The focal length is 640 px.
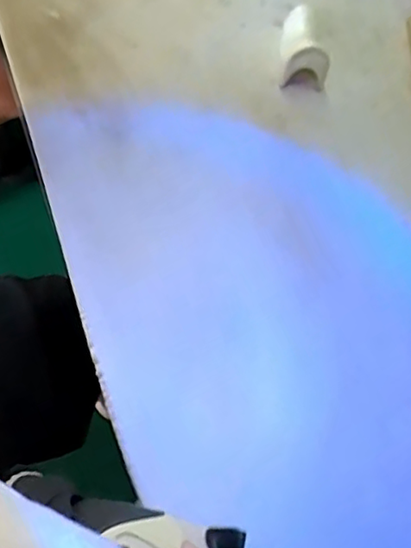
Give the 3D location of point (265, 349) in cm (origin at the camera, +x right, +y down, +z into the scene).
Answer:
(3.7, 5.0, 41.2)

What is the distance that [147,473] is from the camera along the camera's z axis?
1.242 feet

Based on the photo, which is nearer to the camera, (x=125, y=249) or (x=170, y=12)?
(x=125, y=249)

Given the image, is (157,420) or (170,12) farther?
(170,12)

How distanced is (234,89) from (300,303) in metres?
0.153

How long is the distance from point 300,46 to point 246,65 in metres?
0.037

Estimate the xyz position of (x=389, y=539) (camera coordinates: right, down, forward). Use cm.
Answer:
(11.0, 16.1, 38.8)

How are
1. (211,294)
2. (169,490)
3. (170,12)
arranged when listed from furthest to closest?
(170,12) → (211,294) → (169,490)

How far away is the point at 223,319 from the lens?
1.356ft

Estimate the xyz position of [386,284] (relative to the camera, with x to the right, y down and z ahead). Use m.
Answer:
(0.114, 0.009, 0.436)

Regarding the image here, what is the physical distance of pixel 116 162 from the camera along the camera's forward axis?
1.413 ft

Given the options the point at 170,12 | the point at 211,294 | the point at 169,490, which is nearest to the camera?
the point at 169,490

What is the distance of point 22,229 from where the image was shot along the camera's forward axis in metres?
1.110

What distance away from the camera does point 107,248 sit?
1.353 ft

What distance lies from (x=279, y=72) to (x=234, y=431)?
0.247m

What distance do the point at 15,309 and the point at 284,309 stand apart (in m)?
0.232

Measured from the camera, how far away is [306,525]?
383mm

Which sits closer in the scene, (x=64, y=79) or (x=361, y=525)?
(x=361, y=525)

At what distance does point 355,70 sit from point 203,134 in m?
0.121

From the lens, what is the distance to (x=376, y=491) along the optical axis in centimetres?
39.6

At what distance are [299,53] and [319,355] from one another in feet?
0.646

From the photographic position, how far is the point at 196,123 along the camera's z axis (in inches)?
17.46

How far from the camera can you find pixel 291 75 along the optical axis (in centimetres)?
46.2
